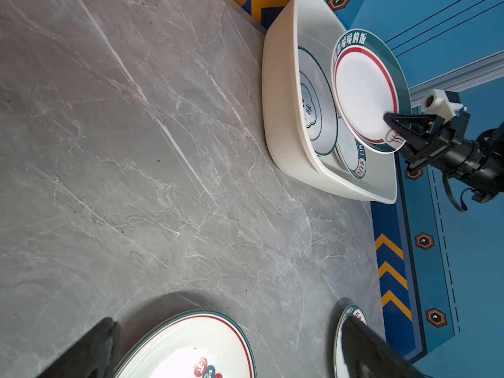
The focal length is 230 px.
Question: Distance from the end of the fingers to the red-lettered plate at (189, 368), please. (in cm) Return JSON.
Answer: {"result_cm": 21.0}

